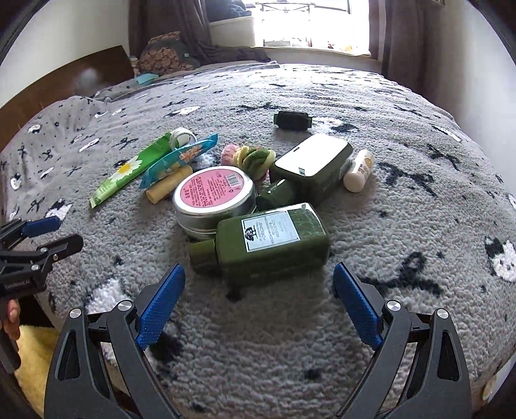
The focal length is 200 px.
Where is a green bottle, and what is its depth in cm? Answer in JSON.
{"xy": [260, 248], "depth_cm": 10.5}
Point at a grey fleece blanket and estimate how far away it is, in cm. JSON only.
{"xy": [260, 354], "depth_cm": 8.7}
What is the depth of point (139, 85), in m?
0.955
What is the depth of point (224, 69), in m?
0.877
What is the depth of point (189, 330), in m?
0.097
